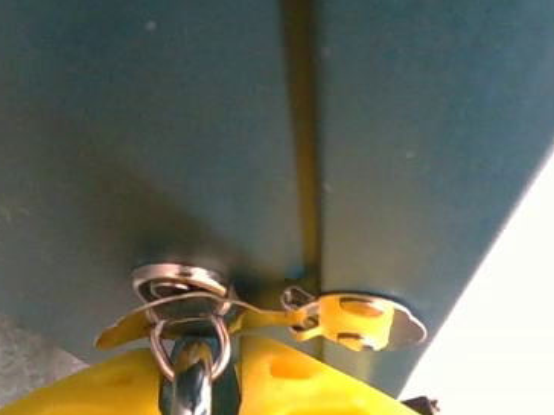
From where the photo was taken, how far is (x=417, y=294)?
0.09 metres

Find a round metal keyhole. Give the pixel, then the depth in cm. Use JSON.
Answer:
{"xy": [180, 281], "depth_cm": 8.0}

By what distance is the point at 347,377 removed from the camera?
0.275ft

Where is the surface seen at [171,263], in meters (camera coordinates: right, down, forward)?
(-0.015, 0.008, 0.082)

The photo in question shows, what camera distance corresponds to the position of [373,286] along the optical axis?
0.08 metres

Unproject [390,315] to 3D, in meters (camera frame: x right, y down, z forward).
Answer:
(0.016, 0.015, 0.088)

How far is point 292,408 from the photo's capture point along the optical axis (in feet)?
0.24

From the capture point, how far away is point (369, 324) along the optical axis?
89 millimetres

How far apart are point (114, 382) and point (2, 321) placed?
7.1 centimetres

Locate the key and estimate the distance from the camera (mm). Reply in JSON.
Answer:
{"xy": [191, 408], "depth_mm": 64}

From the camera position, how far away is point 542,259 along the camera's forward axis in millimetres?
630

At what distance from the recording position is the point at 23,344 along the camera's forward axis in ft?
0.47

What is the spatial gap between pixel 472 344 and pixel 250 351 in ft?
1.87

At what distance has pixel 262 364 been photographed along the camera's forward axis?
8.6 centimetres
